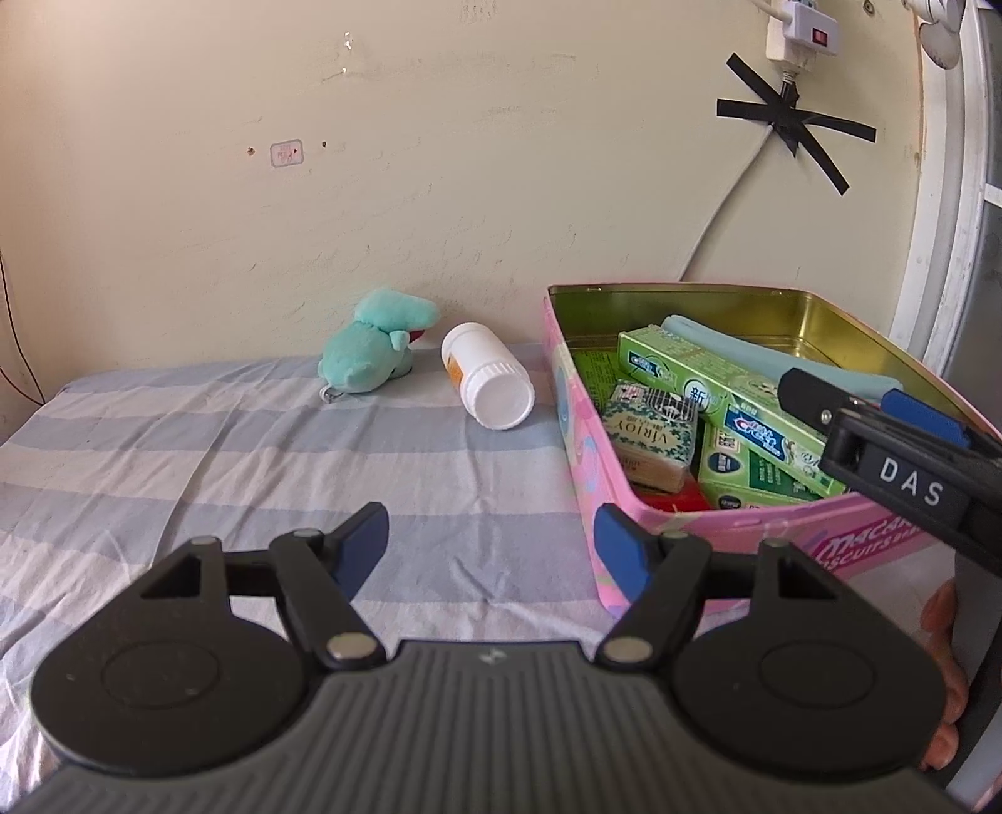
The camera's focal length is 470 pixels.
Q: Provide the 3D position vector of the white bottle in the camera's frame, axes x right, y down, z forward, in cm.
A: (0.3, -1.3, 31.6)
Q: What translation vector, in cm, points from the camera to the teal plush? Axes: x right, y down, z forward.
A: (-9.6, -4.2, 37.1)
